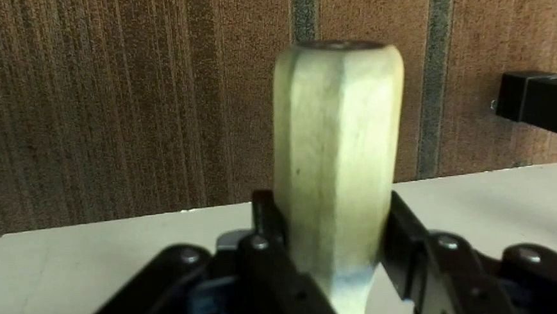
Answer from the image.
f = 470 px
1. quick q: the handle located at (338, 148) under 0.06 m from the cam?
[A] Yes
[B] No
[B]
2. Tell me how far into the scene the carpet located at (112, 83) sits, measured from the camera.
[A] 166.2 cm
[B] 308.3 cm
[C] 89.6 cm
[C]
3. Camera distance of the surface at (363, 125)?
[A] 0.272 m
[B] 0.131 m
[B]
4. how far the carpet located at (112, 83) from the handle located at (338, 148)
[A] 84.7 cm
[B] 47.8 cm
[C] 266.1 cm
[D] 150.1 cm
[A]
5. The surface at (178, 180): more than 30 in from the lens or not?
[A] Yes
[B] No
[A]
